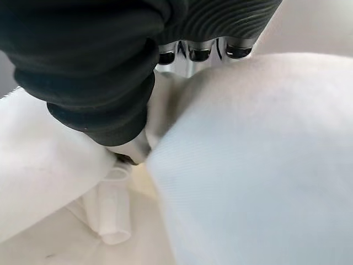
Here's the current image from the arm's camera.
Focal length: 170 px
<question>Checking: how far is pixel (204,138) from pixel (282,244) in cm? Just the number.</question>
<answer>5.3</answer>
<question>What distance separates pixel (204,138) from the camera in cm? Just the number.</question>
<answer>8.4</answer>
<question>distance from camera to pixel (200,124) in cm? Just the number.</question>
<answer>8.7</answer>
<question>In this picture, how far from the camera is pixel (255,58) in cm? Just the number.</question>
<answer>8.6</answer>
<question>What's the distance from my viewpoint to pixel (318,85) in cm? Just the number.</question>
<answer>7.5</answer>
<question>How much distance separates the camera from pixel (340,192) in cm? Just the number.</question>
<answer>6.4</answer>
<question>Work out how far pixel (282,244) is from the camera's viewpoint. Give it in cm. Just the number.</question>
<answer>7.0</answer>
